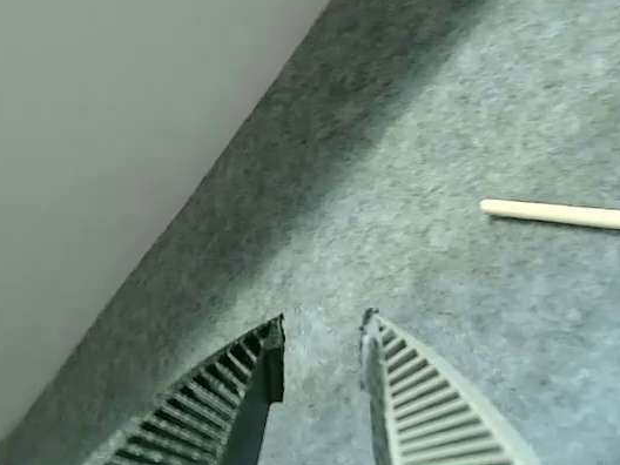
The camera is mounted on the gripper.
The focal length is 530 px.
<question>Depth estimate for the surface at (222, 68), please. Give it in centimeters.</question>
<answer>approx. 30.4 cm</answer>
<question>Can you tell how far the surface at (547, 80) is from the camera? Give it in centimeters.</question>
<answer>approx. 19.5 cm</answer>
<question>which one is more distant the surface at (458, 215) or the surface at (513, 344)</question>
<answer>the surface at (458, 215)</answer>
